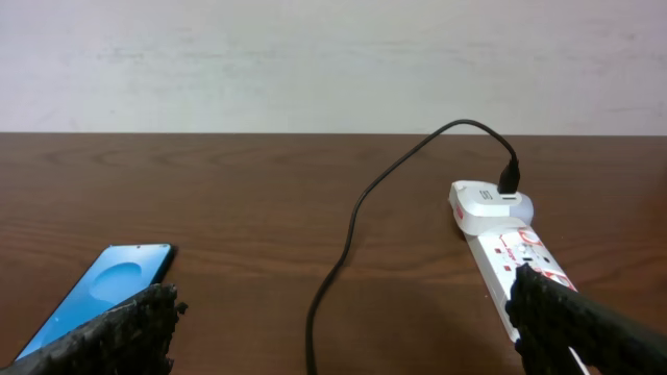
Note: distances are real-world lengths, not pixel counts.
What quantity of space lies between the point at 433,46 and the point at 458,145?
0.540ft

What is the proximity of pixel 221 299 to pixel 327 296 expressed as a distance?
0.10 m

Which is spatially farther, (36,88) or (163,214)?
(36,88)

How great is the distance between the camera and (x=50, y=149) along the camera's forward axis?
0.59 m

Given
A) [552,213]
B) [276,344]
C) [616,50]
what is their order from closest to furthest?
1. [276,344]
2. [552,213]
3. [616,50]

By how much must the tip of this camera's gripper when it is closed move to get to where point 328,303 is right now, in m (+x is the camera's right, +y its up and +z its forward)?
(-0.001, -0.068, 0.202)

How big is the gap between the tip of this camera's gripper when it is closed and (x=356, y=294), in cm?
22.1

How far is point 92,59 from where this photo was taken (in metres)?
0.58

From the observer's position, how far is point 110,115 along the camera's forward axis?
628 mm

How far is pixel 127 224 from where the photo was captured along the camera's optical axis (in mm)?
401

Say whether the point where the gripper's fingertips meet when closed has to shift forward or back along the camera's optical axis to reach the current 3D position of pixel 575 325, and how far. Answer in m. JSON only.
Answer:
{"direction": "back", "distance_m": 0.028}

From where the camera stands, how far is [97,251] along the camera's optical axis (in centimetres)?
36.1

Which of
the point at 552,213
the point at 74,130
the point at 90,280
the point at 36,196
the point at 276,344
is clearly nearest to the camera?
the point at 276,344

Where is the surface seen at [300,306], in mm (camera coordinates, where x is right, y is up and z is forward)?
(-26, -105, 295)

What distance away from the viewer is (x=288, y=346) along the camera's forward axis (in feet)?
0.86

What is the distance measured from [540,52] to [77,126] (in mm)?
828

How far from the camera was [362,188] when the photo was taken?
18.08 inches

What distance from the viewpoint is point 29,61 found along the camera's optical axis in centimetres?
58.9

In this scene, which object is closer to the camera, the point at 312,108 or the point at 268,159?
the point at 268,159

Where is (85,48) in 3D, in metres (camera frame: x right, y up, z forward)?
(-0.415, 0.234, 0.568)

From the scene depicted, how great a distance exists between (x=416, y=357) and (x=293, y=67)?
463 mm

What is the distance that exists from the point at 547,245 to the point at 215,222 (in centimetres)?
36.8

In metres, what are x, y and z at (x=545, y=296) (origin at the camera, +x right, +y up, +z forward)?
(0.049, -0.025, 0.076)

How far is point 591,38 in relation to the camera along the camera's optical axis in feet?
1.64

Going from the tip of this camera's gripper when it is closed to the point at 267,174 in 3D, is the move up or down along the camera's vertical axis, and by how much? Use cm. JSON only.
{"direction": "up", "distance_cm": 5.2}

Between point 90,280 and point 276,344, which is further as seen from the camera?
point 90,280

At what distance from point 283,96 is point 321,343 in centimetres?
43.0
